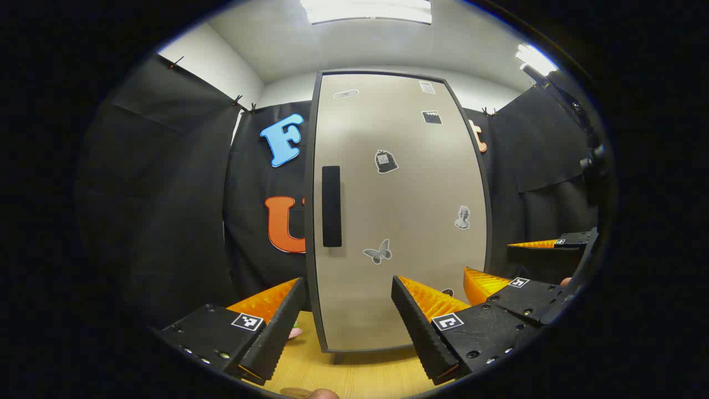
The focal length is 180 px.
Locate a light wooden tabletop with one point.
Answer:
(355, 377)

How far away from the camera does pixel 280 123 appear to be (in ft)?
2.794

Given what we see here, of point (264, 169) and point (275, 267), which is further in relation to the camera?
point (264, 169)

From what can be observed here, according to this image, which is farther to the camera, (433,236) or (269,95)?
(269,95)

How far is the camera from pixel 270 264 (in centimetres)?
67.3

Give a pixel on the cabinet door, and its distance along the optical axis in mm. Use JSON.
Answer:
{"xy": [399, 210], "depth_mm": 280}

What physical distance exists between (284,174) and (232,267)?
0.590 metres

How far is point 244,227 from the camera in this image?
0.697 m

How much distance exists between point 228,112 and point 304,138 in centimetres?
52.5

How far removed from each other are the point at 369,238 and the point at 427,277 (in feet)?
0.435

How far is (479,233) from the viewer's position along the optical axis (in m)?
0.275

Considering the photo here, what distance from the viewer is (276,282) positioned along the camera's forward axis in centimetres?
66.1

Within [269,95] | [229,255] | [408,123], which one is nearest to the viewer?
[408,123]

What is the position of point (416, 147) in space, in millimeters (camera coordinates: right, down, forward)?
(113, -108, 299)

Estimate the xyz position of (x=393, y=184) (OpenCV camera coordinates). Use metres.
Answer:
(0.064, -0.028, 0.287)

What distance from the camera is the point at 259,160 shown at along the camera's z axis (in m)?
0.787

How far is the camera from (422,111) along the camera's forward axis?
1.033 ft

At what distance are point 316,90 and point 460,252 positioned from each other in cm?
48.3

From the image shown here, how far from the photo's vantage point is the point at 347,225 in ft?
0.900
